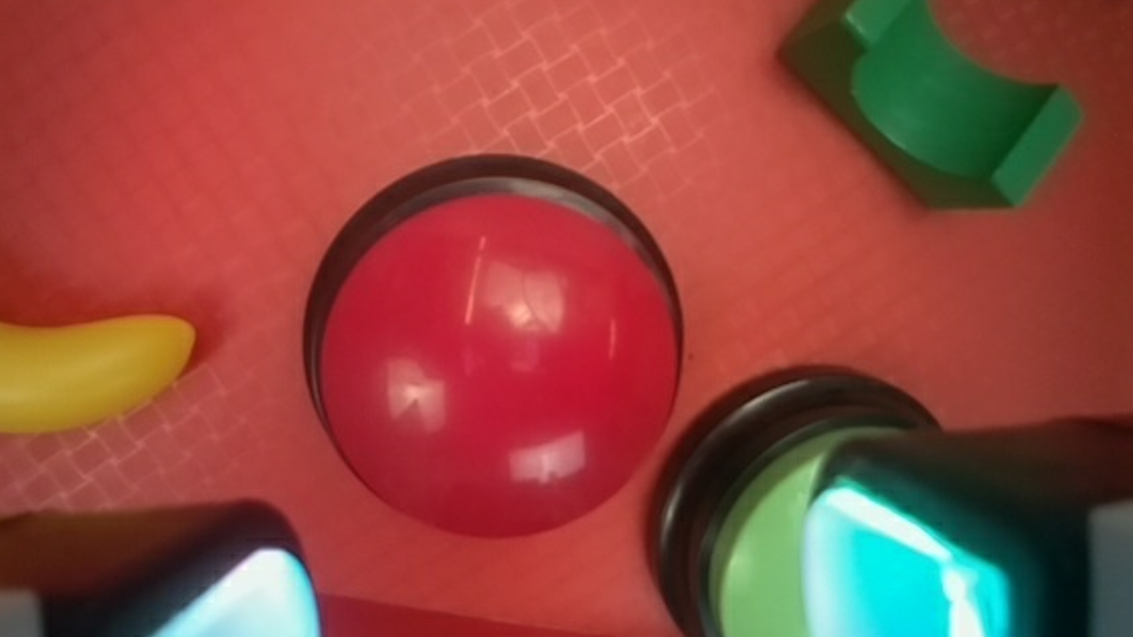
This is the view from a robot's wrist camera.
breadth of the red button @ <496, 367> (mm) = 69
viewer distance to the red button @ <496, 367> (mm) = 126
